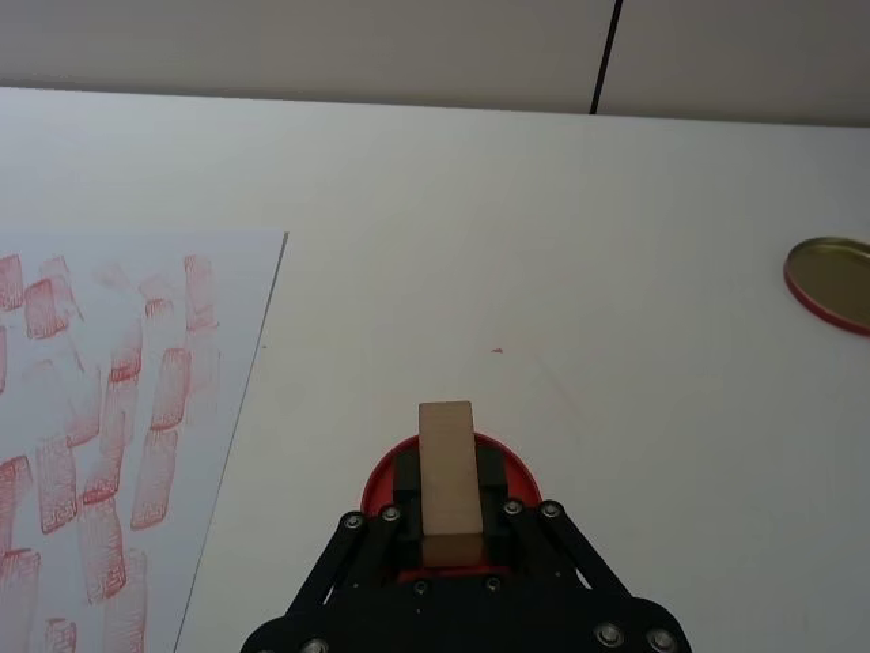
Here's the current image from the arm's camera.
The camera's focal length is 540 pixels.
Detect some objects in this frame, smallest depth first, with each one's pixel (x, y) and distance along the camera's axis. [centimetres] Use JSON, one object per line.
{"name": "red round container", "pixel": [378, 489], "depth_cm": 19.2}
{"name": "white paper sheet", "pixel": [125, 359], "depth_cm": 24.0}
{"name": "gold metal lid", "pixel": [829, 276], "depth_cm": 27.4}

